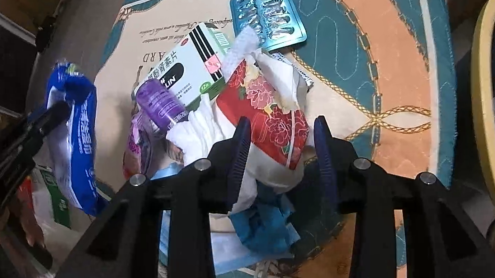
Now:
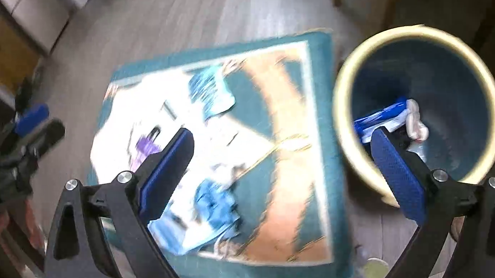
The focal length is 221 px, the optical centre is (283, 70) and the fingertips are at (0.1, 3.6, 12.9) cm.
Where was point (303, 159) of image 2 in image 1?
[413, 147]
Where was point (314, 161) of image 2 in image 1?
[430, 152]
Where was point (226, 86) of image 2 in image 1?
[294, 8]
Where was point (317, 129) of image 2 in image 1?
[438, 103]
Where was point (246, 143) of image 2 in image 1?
[323, 107]
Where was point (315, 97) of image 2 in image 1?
[435, 49]
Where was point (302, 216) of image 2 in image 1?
[392, 234]
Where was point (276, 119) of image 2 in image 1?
[374, 75]
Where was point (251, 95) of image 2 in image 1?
[335, 29]
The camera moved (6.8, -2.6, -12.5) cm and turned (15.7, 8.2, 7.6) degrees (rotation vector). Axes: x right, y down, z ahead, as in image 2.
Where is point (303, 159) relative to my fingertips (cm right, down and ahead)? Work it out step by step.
In image 1: (413, 147)
Lens distortion: too large to triangulate
Depth by eye: about 26.6 cm
Right of the camera: about 2.6 cm
Down from the camera: about 11.3 cm
Offset = (right, down, depth) - fingertips = (2.6, 11.3, 26.6) - (0.1, 3.6, 12.9) = (2.5, 7.7, 13.7) cm
If I closed now, would that point be between the fingertips? no
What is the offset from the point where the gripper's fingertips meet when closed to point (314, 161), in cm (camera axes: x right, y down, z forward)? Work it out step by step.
In image 1: (430, 152)
Lens distortion: too large to triangulate
Depth by eye: about 26.2 cm
Right of the camera: about 3.9 cm
Down from the camera: about 11.5 cm
Offset = (right, down, depth) - fingertips = (3.9, 11.5, 26.2) - (0.1, 3.6, 12.9) = (3.8, 7.9, 13.3) cm
If I closed now, would that point be between the fingertips? no
